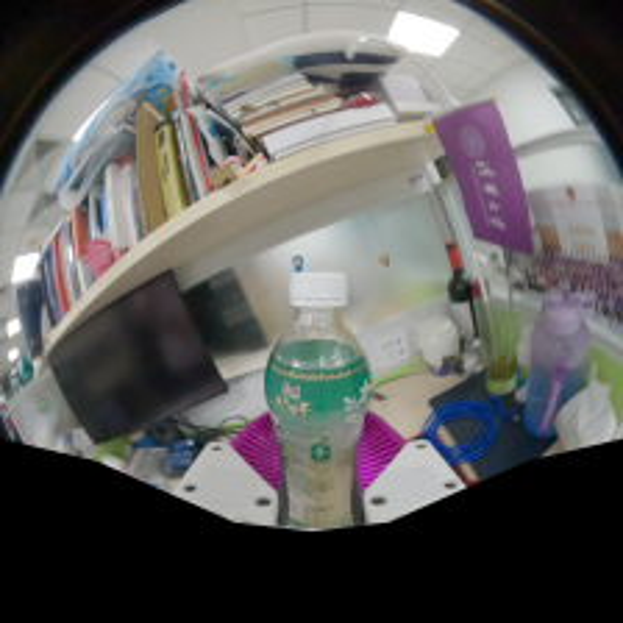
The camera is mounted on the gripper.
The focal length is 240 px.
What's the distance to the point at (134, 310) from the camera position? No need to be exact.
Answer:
18 inches
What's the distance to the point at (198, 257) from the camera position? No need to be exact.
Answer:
20 inches
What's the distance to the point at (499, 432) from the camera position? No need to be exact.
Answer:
11 inches
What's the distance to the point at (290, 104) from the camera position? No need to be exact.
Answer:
10 inches
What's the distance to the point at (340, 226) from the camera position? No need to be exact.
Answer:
21 inches
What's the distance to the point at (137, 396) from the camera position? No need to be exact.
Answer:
19 inches
